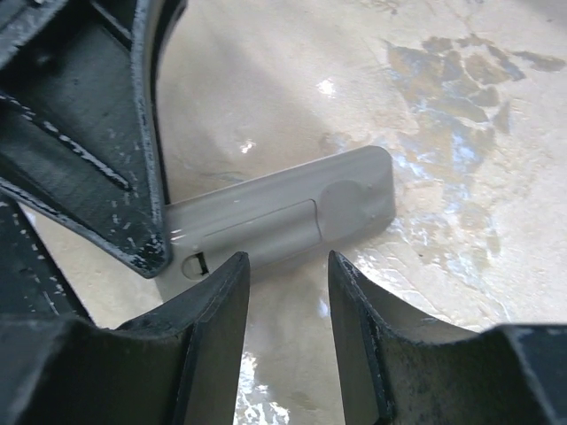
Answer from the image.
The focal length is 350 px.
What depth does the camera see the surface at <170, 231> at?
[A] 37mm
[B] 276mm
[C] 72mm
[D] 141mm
D
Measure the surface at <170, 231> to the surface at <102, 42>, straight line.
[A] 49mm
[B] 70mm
B
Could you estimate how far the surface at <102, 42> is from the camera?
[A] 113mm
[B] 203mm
A
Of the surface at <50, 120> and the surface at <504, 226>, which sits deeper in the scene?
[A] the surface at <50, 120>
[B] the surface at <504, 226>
B
